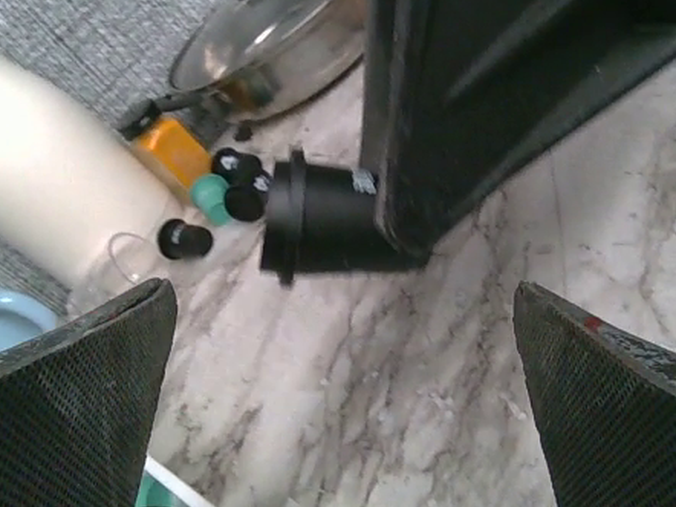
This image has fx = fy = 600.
Say the depth of the small orange bottle at (156, 135).
a) 32 in
b) 21 in
b
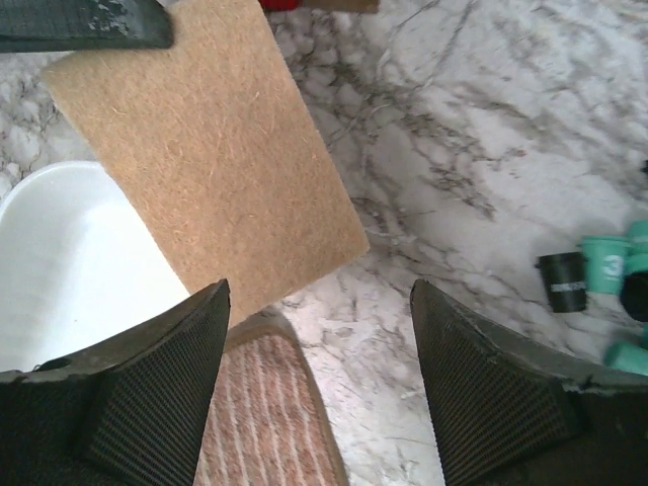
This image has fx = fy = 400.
Say the depth of the striped brown cloth at (268, 435).
a) 45 in
b) 94 in
c) 22 in
d) 11 in
d
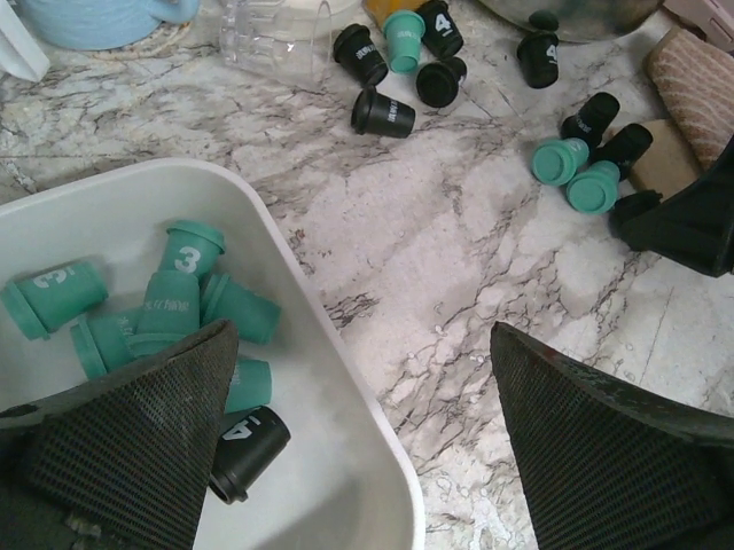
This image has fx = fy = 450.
Say the depth of the teal-green cup-shaped coffee capsule at (41, 303).
a) 16 in
b) 9 in
c) 5 in
d) 29 in
b
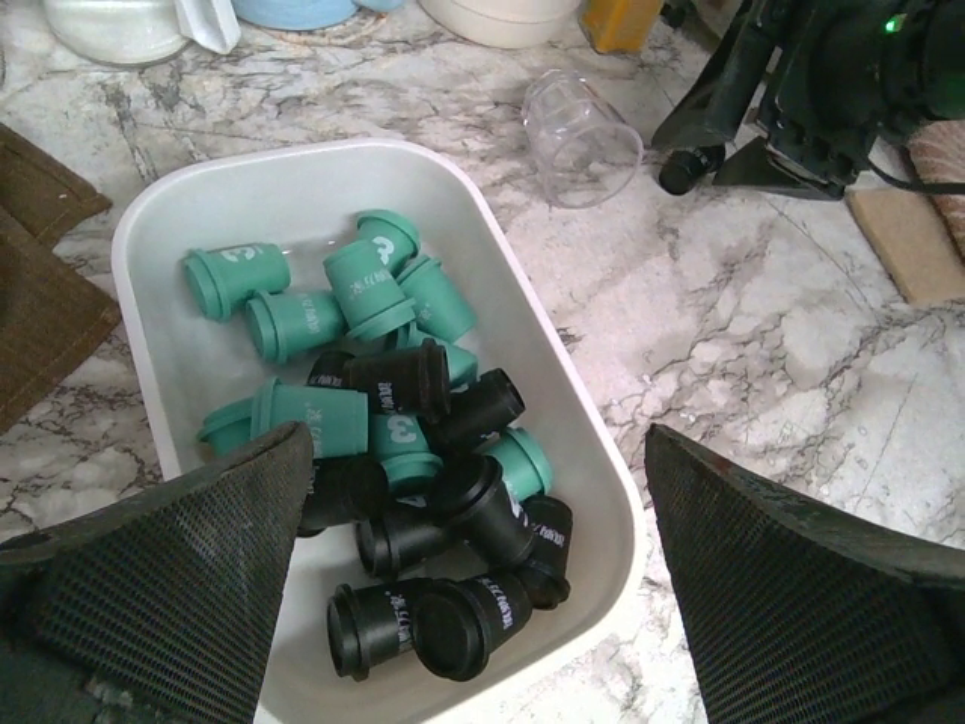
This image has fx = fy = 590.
Say the depth of the small orange bottle at (618, 26).
a) 12 in
b) 17 in
b
